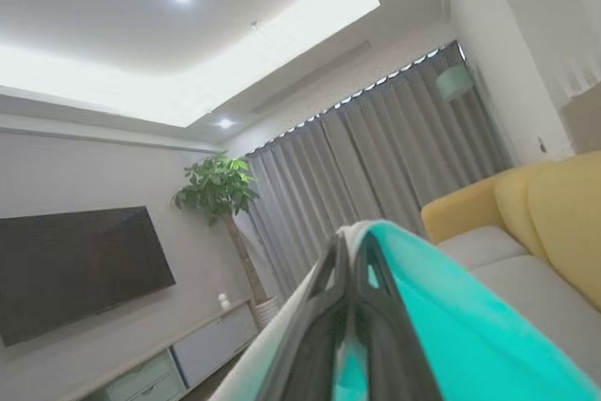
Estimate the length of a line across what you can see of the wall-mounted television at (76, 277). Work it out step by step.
Real size ~ 71.1 cm
Edges: (52, 214), (90, 314)
Size in pixels = sqrt((90 - 52)**2 + (314 - 214)**2) = 107 px
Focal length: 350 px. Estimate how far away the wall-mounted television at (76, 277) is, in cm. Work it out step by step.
Distance = focal length * real size / size in pixels = 350 * 71.1 / 107 = 232.6 cm
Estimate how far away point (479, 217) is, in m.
2.790
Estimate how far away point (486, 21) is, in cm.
222.8
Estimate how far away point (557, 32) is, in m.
1.621
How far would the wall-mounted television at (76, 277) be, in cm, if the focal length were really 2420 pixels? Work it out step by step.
Distance = focal length * real size / size in pixels = 2420 * 71.1 / 107 = 1608.1 cm
